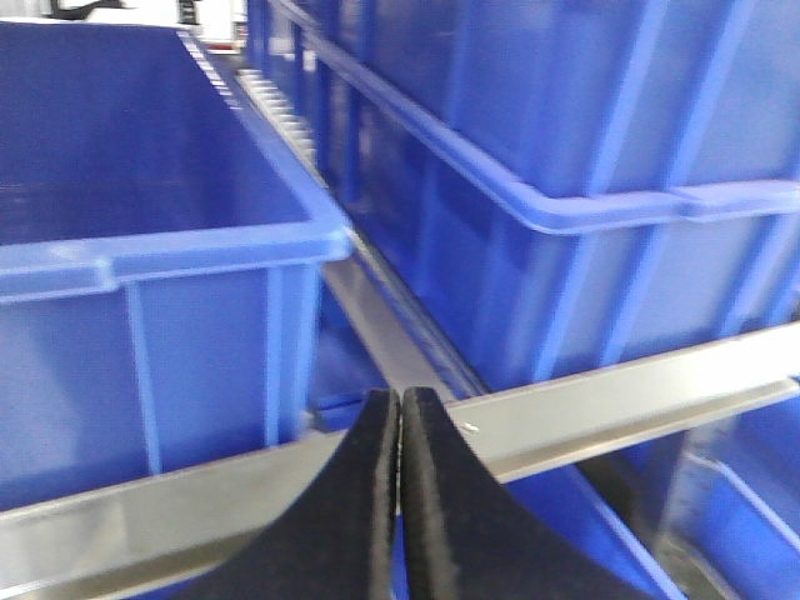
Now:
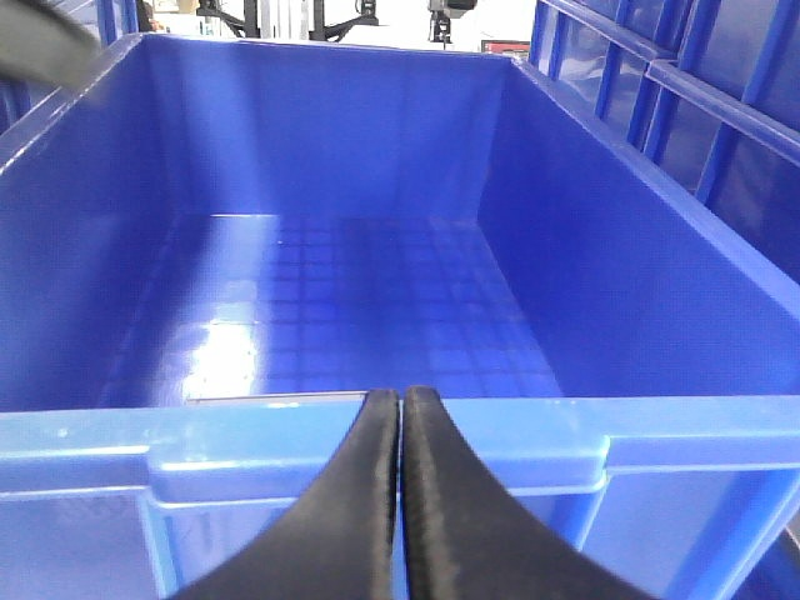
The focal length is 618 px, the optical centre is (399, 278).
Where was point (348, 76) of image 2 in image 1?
[21, 50]
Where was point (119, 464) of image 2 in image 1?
out of view
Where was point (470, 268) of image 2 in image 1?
[169, 215]
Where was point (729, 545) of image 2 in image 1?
[251, 337]
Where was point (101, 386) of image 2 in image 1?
out of view
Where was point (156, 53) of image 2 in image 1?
out of view
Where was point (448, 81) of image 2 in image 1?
[123, 52]
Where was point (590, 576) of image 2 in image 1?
on the gripper
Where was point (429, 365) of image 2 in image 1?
hidden
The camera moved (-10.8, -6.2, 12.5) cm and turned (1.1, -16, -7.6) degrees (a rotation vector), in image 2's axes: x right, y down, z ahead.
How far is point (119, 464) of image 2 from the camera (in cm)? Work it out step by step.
Match in image 1: out of view, so can't triangulate
Estimated depth ~ 16.0 cm
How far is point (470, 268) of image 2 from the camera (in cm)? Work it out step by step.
Match in image 1: (169, 215)
Lens distortion: small
Without the rotation = (169, 215) rotated by (-1.1, 16, 7.6) degrees = (360, 213)
Disparity in x = 360 - 470 = -110 px
Pixels from centre = 360 - 399 = -39 px
Depth = (focal length * move right - pixels from centre * move ahead) / disparity = (618 * (-10.8) - (-39) * 12.5) / (-110) = (-6674.4 - (-487.5)) / (-110) = -6186.9 / (-110) = 56.2 cm
